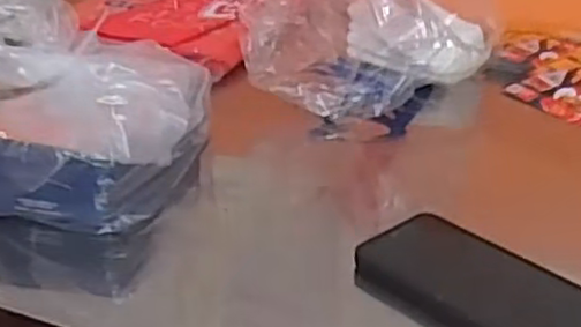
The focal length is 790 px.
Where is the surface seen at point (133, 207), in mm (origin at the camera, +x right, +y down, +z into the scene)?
(-111, 31, 571)

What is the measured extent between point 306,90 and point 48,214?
26.9 centimetres

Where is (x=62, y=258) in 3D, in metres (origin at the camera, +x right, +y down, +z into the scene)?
(-0.166, 0.069, 0.593)

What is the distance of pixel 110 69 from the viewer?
0.602 m

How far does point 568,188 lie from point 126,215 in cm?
37.6

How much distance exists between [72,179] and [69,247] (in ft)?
0.197

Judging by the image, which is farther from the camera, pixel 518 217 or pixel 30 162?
pixel 518 217

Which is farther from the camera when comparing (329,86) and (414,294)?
(329,86)

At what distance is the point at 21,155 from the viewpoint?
1.788 ft

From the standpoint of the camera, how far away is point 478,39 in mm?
800

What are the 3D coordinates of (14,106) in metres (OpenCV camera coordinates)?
(-0.197, -0.040, 0.582)

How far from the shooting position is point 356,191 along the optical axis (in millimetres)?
777

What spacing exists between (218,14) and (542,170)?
0.434 meters

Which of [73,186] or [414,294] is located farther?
[73,186]

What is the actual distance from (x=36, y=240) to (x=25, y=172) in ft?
0.198

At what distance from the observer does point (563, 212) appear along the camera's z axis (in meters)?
0.668

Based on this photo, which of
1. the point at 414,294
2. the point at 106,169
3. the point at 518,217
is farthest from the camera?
the point at 518,217

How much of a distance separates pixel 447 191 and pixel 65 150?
13.54 inches

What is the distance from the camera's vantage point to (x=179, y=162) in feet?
2.083

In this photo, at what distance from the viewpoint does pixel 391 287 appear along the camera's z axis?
493mm

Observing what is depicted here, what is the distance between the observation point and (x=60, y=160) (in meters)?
0.545

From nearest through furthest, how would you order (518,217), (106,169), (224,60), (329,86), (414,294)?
(414,294)
(106,169)
(518,217)
(329,86)
(224,60)

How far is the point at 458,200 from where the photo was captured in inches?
27.68
